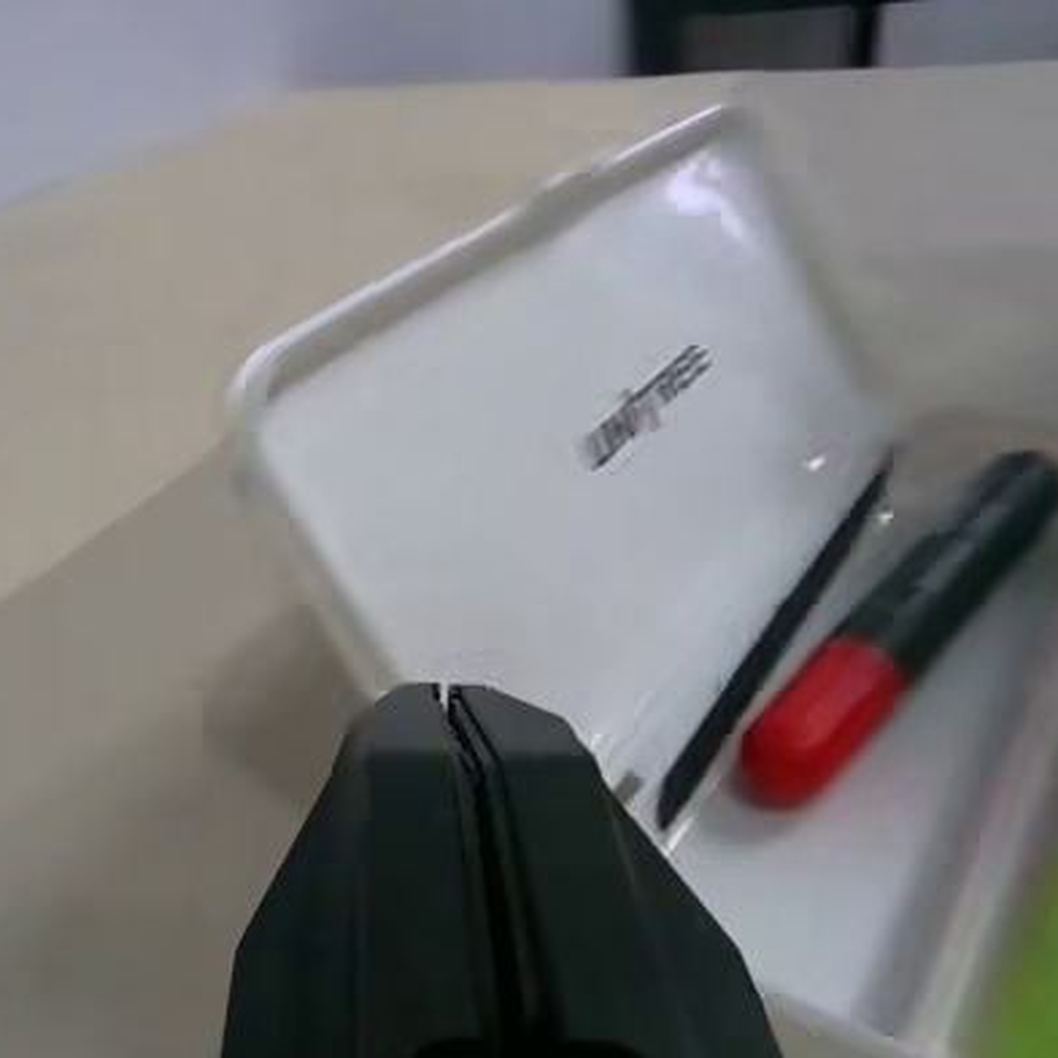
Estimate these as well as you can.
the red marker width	0.018 meters
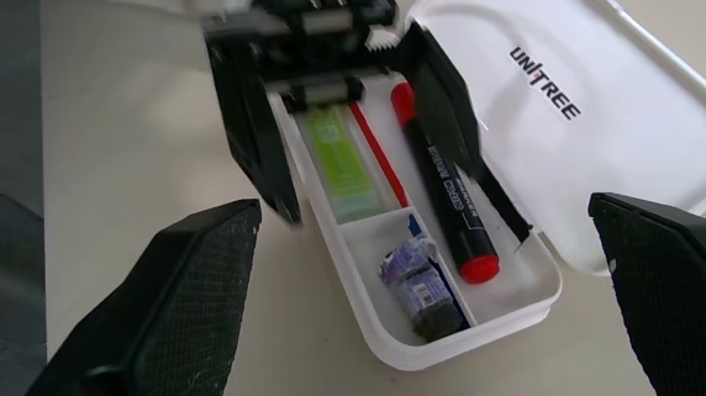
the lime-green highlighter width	0.019 meters
